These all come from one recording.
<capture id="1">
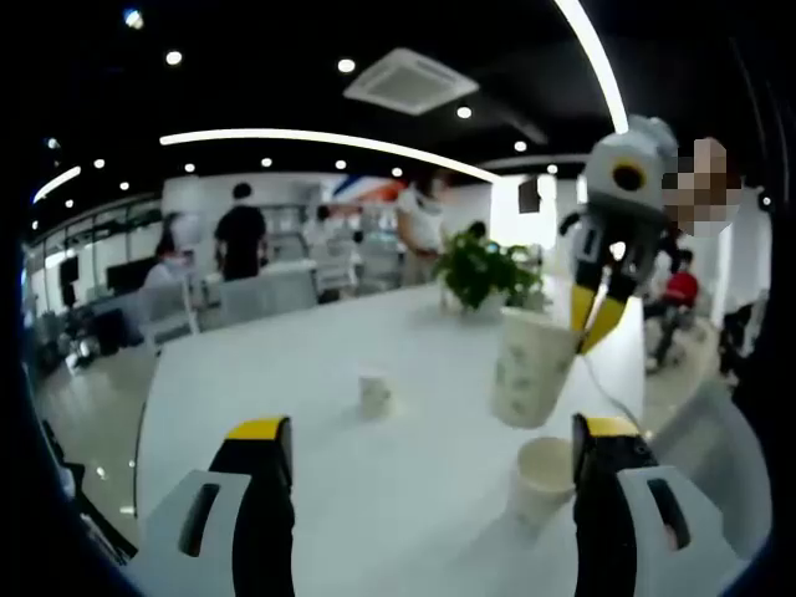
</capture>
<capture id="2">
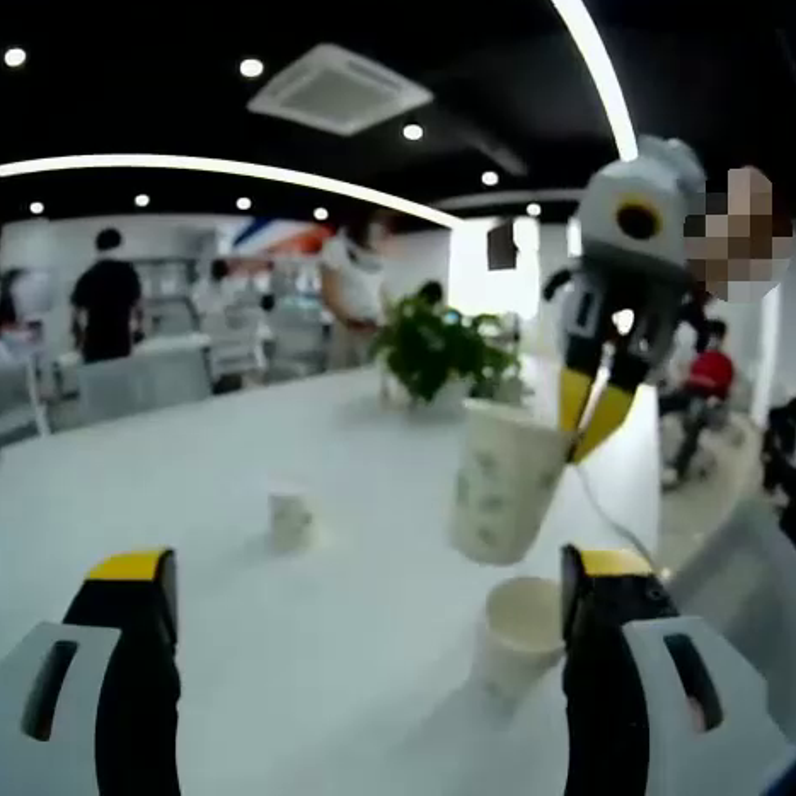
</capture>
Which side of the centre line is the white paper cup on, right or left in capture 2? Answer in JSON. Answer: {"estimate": "right"}
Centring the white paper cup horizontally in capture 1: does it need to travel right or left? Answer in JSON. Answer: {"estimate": "left"}
